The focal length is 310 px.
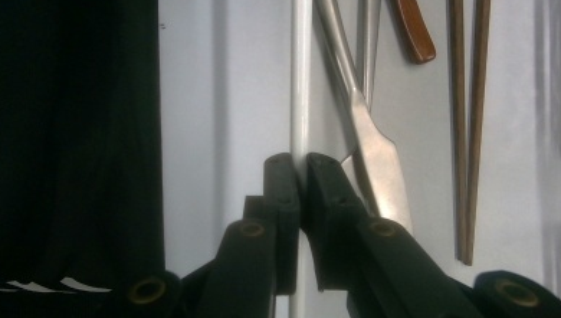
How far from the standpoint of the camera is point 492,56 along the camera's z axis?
0.668 ft

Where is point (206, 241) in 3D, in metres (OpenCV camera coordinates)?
(-0.040, 0.044, 0.166)

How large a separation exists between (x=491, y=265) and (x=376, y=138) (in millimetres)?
120

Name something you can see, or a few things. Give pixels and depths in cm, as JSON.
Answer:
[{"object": "knife blade", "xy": [374, 150], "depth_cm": 17.5}]

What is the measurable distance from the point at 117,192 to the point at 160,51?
0.094 m

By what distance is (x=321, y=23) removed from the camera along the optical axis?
17.5 centimetres

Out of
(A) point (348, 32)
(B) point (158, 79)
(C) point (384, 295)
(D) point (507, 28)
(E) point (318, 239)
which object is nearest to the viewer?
(C) point (384, 295)

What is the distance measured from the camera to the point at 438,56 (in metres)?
0.195

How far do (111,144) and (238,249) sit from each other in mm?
165

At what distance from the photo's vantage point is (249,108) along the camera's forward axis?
0.170 metres

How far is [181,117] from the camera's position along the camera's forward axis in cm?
16.2

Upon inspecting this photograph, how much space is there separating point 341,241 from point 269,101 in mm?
111

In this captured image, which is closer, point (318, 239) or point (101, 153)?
point (318, 239)

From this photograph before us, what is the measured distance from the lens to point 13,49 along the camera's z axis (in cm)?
16.8

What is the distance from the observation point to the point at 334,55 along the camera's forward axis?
17.5 centimetres

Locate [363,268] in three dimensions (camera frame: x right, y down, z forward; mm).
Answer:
(18, 23, 68)

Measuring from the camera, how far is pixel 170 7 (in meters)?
0.160

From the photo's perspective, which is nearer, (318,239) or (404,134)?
(318,239)
